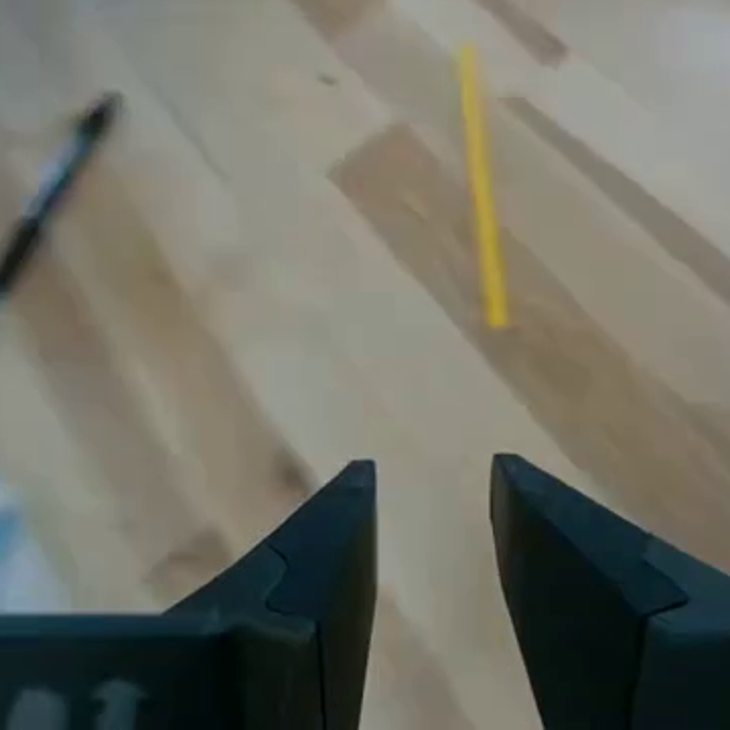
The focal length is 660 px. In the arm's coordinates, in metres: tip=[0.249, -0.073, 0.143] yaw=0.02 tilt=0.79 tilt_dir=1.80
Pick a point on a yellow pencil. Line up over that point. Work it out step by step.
Yellow pencil: pixel (473, 120)
Where the gripper would land: (485, 586)
Error right in the image ~ 0.011 m
Error up in the image ~ 0.217 m
Image right, in the arm's axes = (cos(yaw), sin(yaw)) = (cos(0.02), sin(0.02)) = (1.000, 0.020)
Image up, in the arm's axes = (-sin(yaw), cos(yaw)) = (-0.020, 1.000)
Move = error right * image right + error up * image up = 0.011 * (1.000, 0.020) + 0.217 * (-0.020, 1.000) = (0.007, 0.217) m
Target = tip + move = (0.249, -0.073) + (0.007, 0.217) = (0.256, 0.144) m
Length of the move = sqrt(0.007**2 + 0.217**2) = 0.217 m
Lined up to begin with (within 0.02 m)? 0.217 >= 0.02, so no
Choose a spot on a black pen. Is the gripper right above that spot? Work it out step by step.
Black pen: pixel (27, 234)
Where the gripper would land: (485, 586)
Error right in the image ~ -0.227 m
Error up in the image ~ 0.184 m
Image right, in the arm's axes = (cos(yaw), sin(yaw)) = (cos(0.02), sin(0.02)) = (1.000, 0.020)
Image up, in the arm's axes = (-sin(yaw), cos(yaw)) = (-0.020, 1.000)
Move = error right * image right + error up * image up = -0.227 * (1.000, 0.020) + 0.184 * (-0.020, 1.000) = (-0.231, 0.179) m
Target = tip + move = (0.249, -0.073) + (-0.231, 0.179) = (0.018, 0.106) m
Length of the move = sqrt((-0.231)**2 + 0.179**2) = 0.292 m
Lined up (within 0.02 m)? 0.292 >= 0.02, so no
